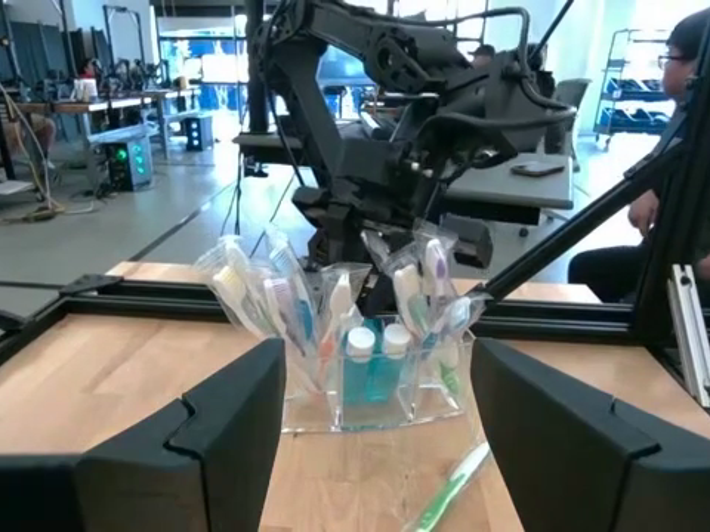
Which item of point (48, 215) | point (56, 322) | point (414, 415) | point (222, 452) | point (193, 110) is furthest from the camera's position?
point (193, 110)

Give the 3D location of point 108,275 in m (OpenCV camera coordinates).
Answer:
(-0.355, 0.014, 0.669)

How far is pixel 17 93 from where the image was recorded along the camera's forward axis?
388.5 centimetres

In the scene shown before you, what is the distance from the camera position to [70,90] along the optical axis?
4266 millimetres

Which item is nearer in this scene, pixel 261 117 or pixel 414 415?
pixel 414 415

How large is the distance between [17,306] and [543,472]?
2.909 metres

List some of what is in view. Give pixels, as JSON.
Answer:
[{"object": "small clear cup", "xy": [372, 398]}]

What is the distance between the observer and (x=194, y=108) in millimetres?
4907

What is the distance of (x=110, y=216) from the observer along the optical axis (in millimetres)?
3835

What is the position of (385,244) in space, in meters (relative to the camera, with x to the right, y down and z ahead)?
(0.025, -0.018, 0.401)

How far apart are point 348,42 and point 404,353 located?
0.993 ft

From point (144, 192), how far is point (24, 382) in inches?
178.51

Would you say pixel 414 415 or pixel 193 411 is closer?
pixel 193 411

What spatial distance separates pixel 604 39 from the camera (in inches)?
160.19

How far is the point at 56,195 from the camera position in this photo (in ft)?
13.875

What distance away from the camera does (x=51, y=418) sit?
41.8 centimetres

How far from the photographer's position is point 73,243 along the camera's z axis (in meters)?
3.258

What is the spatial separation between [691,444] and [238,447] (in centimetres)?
6.1
